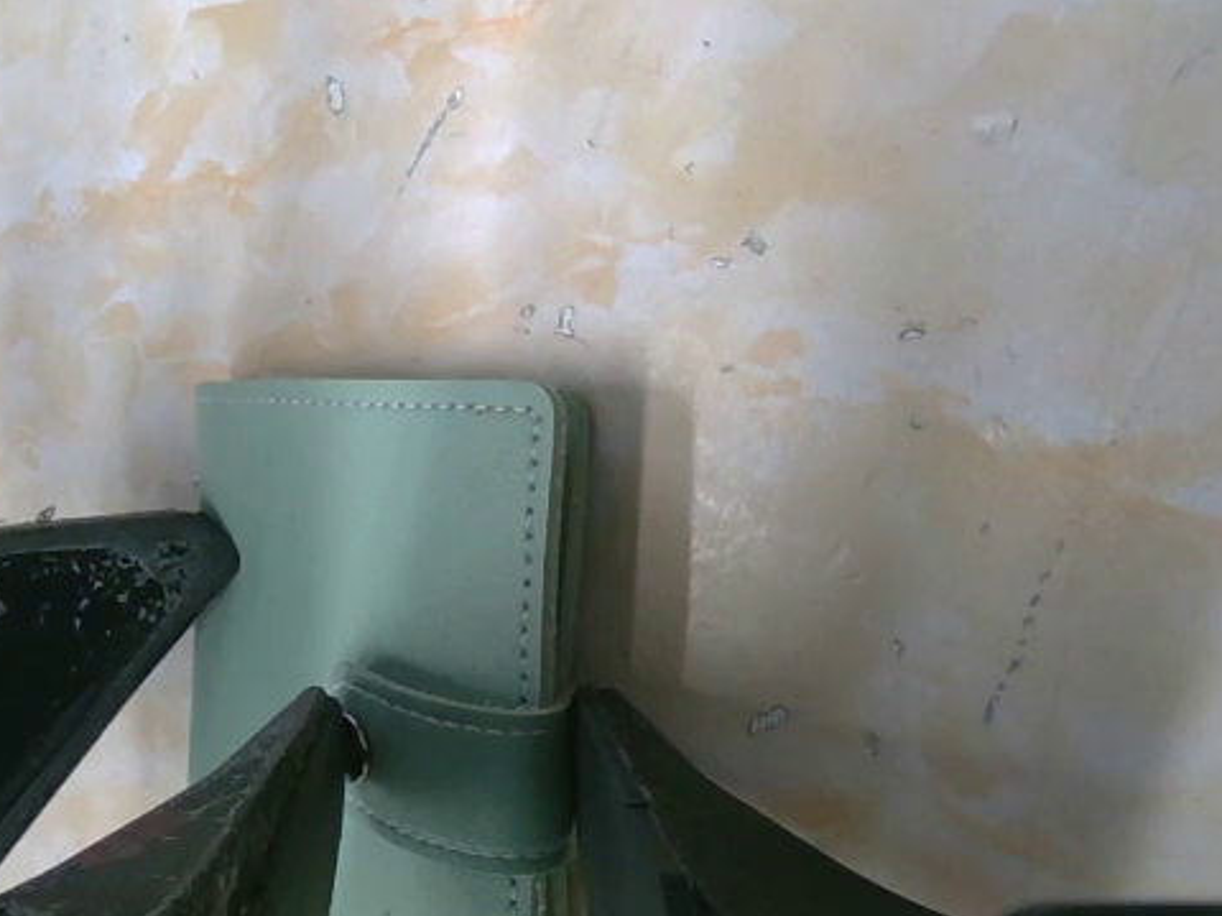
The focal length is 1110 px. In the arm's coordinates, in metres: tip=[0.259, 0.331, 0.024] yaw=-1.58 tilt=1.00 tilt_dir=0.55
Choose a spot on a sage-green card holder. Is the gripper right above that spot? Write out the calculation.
Sage-green card holder: pixel (391, 491)
Spot straight below the gripper: (463, 707)
Error right in the image ≈ -0.014 m
Error up in the image ≈ 0.029 m
Image right, in the arm's axes = (cos(yaw), sin(yaw)) = (cos(-1.58), sin(-1.58)) = (-0.009, -1.000)
Image up, in the arm's axes = (-sin(yaw), cos(yaw)) = (1.000, -0.009)
Move = error right · image right + error up · image up = -0.014 · (-0.009, -1.000) + 0.029 · (1.000, -0.009) = (0.029, 0.014) m
Target = tip + move = (0.259, 0.331) + (0.029, 0.014) = (0.288, 0.345) m
Length of the move = √(0.029² + 0.014²) = 0.032 m
Lined up (within 0.02 m)? 0.032 ≥ 0.02, so no
